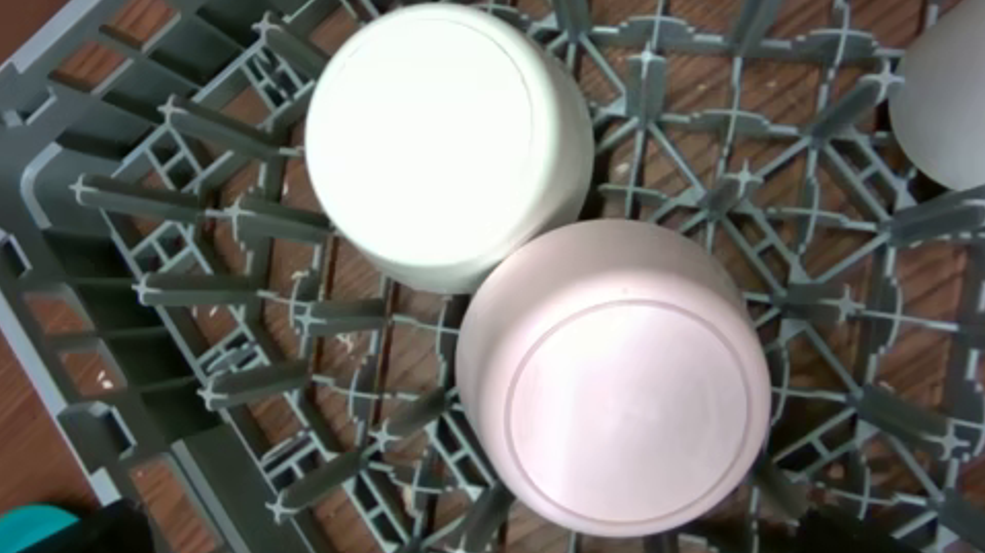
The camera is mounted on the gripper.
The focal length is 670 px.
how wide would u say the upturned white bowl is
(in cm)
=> 9.9
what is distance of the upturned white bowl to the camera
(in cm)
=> 21.8
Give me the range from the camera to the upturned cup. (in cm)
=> 23.9
